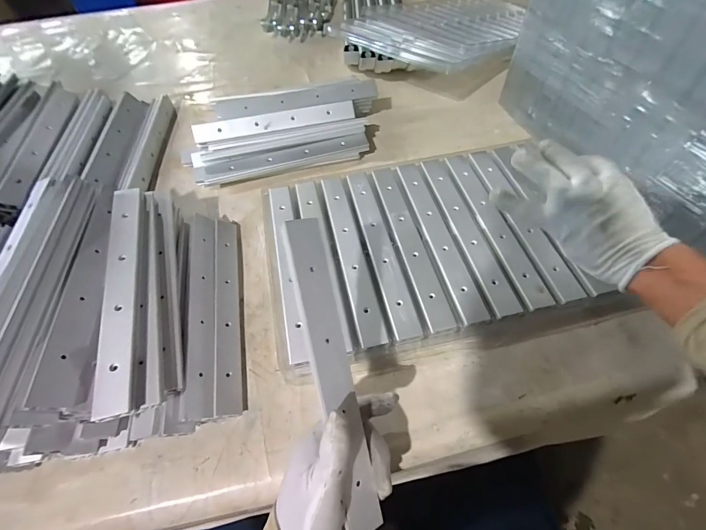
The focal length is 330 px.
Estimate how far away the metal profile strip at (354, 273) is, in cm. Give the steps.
Edge pixels: (332, 178), (375, 345)
Real size ≈ 22.5 cm
Size in the image = sqrt((375 - 332)^2 + (345 - 178)^2) = 172 px
Depth = focal length * real size / size in the image = 330 * 22.5 / 172 = 43.2 cm
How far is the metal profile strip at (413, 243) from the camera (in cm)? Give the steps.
Edge pixels: (381, 169), (444, 330)
Real size ≈ 22.8 cm
Size in the image = sqrt((444 - 381)^2 + (330 - 169)^2) = 173 px
Depth = focal length * real size / size in the image = 330 * 22.8 / 173 = 43.5 cm
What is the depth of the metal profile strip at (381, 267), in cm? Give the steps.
Edge pixels: (358, 173), (410, 339)
Real size ≈ 22.8 cm
Size in the image = sqrt((410 - 358)^2 + (339 - 173)^2) = 174 px
Depth = focal length * real size / size in the image = 330 * 22.8 / 174 = 43.2 cm
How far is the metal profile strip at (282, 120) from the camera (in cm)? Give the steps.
Edge pixels: (192, 136), (353, 108)
Real size ≈ 27.5 cm
Size in the image = sqrt((353 - 192)^2 + (136 - 108)^2) = 163 px
Depth = focal length * real size / size in the image = 330 * 27.5 / 163 = 55.7 cm
